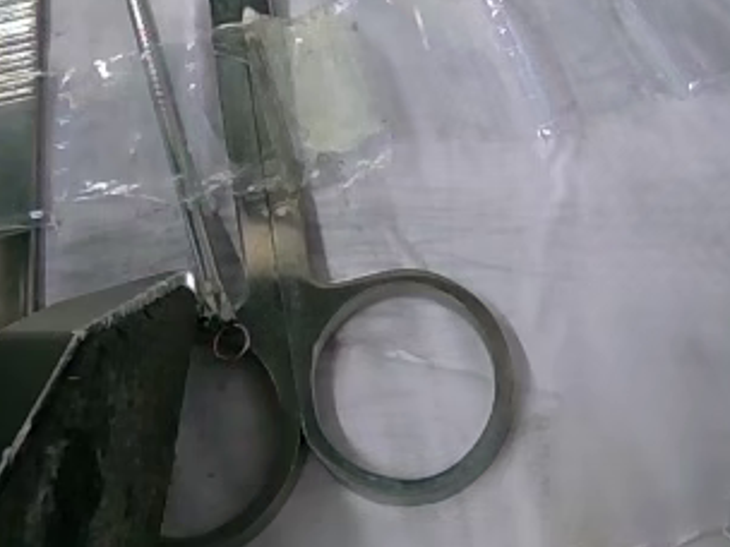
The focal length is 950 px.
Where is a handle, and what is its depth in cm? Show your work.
Position in the image: (325, 308)
Endpoints: (298, 401), (515, 374)
Span in pixels = sqrt((515 - 298)^2 + (401 - 374)^2) = 219 px
Physical span ≈ 2.3 cm
Depth = focal length * physical span / span in pixels = 950 * 2.3 / 219 = 10.0 cm
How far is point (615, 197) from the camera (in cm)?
11.4
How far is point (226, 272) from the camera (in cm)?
11.0
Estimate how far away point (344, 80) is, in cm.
12.9
